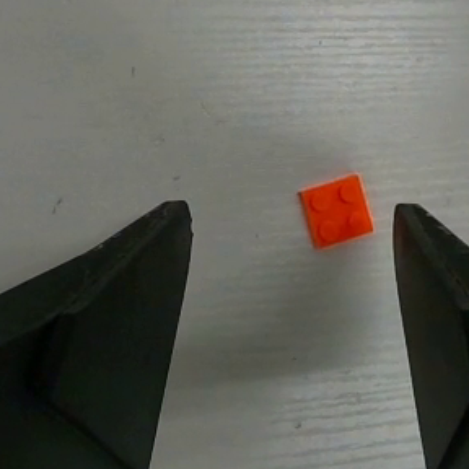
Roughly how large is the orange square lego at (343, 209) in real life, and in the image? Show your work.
Real span ≈ 1.7 cm
Opposite edges: (306, 221), (366, 202)
Span in the image = sqrt((366 - 306)^2 + (221 - 202)^2) = 63 px
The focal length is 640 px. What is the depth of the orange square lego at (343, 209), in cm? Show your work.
Depth = focal length * real span / span in the image = 640 * 1.7 / 63 = 17.3 cm
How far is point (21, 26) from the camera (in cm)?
15.6
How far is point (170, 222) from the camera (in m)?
0.131
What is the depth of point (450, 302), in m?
0.090
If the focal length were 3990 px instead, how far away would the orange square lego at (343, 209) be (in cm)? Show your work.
Depth = focal length * real span / span in the image = 3990 * 1.7 / 63 = 107.7 cm
